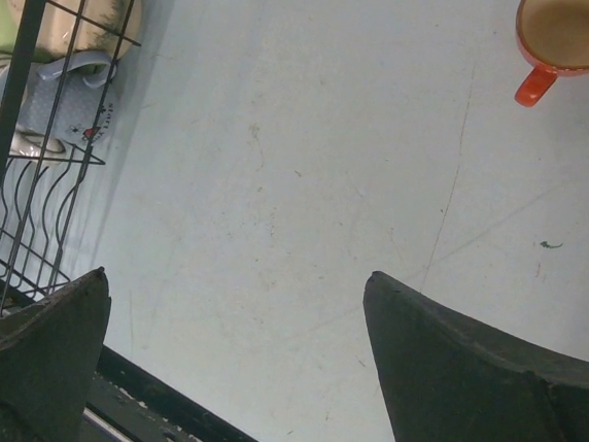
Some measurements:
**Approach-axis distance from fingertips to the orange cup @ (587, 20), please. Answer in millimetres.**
Around 188 millimetres to go.

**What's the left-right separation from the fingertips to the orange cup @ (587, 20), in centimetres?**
Close to 21.6 centimetres right.

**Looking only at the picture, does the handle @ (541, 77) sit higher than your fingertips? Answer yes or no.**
Yes.

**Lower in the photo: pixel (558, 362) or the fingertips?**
In the photo, pixel (558, 362) appears lower than the fingertips.

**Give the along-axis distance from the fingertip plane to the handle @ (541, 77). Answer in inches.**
Estimated 5.8 inches.

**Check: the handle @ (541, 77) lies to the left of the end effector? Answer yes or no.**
No

